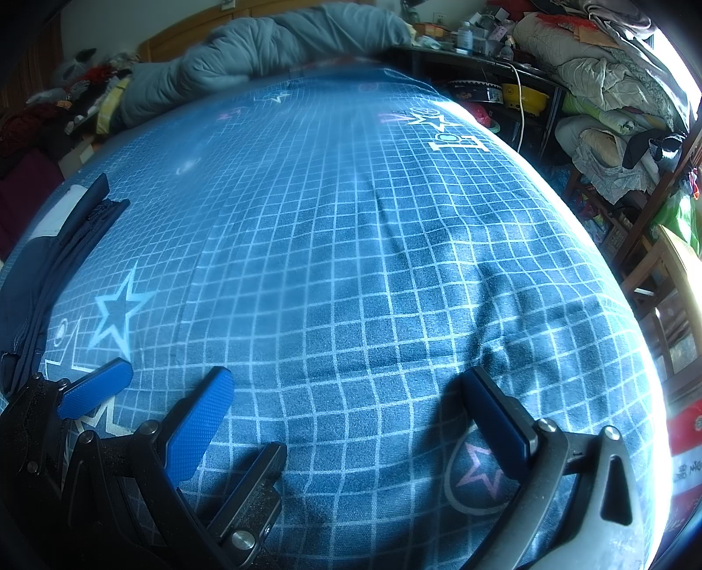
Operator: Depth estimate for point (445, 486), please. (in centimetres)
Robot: 7.9 centimetres
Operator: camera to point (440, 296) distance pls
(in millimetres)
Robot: 123 millimetres
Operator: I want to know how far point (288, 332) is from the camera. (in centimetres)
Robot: 12.9 centimetres
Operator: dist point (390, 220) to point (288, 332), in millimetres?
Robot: 93 millimetres
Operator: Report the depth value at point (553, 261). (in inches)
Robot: 4.7 inches
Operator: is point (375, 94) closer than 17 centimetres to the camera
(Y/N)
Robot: N
